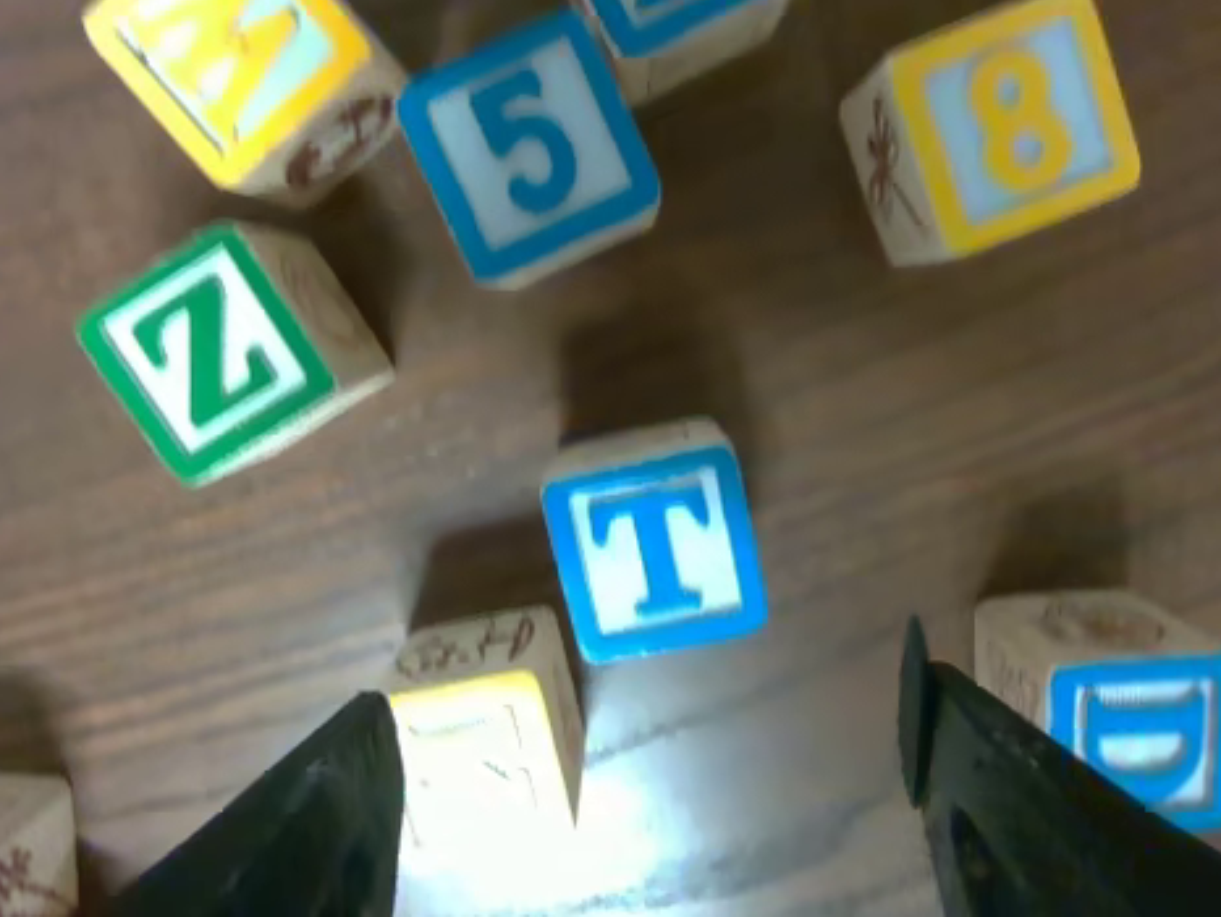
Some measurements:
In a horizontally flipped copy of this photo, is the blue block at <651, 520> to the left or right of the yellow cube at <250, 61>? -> Left.
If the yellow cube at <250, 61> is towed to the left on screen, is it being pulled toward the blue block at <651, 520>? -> No.
